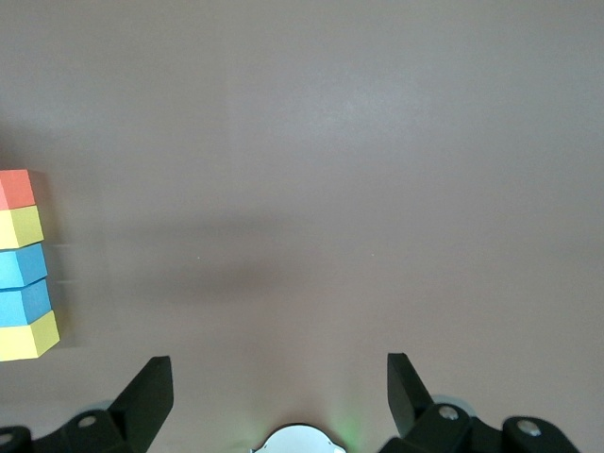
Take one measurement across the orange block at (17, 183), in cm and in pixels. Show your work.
True size ~ 6.1 cm
Edges: (17, 170), (17, 208)
Size in pixels = 208 - 170 = 38 px
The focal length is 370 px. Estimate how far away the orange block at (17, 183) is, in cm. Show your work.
Distance = focal length * true size / size in pixels = 370 * 6.1 / 38 = 59.4 cm
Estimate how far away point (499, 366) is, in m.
0.699
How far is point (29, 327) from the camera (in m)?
0.592
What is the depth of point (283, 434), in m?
0.695
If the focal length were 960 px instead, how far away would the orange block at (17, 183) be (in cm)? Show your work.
Distance = focal length * true size / size in pixels = 960 * 6.1 / 38 = 154.1 cm
